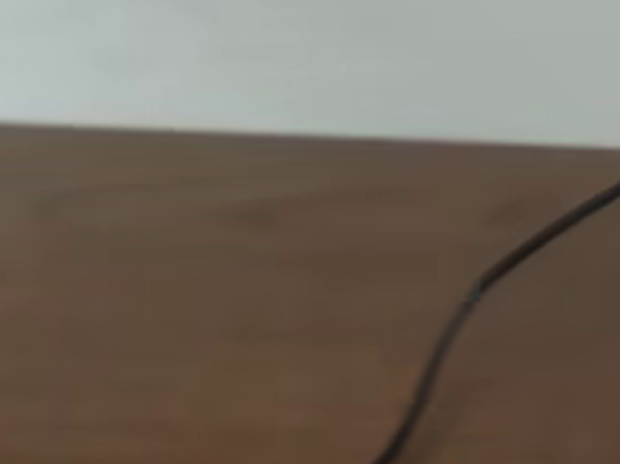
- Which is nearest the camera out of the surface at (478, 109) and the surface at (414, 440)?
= surface at (414, 440)
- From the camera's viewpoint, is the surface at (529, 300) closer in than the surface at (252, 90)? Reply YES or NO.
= YES.
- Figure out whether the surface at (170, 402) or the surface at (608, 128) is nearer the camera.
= surface at (170, 402)
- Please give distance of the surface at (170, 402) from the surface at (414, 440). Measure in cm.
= 10
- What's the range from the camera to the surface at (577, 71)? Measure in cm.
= 59
